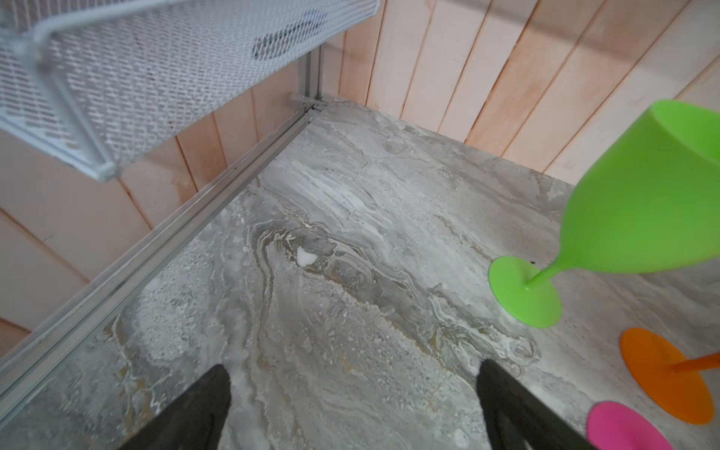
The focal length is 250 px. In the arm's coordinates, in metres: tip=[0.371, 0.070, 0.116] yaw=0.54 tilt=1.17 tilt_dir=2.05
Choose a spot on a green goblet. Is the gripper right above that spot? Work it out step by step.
Green goblet: pixel (641, 218)
Spot straight below the gripper: (327, 416)
Offset right in the picture ≈ 0.163 m
Offset up in the picture ≈ 0.075 m
Picture right, in the arm's axes = (cos(yaw), sin(yaw)) = (cos(0.54), sin(0.54)) = (0.858, 0.514)
Picture up, in the arm's axes = (-sin(yaw), cos(yaw)) = (-0.514, 0.858)
Move = offset right × picture right + offset up × picture up = 0.163 × (0.858, 0.514) + 0.075 × (-0.514, 0.858) = (0.101, 0.148) m
Target = tip + move = (0.371, 0.070) + (0.101, 0.148) = (0.472, 0.218) m
Length of the move = √(0.101² + 0.148²) = 0.179 m
Lined up (within 0.02 m)? 0.179 ≥ 0.02, so no
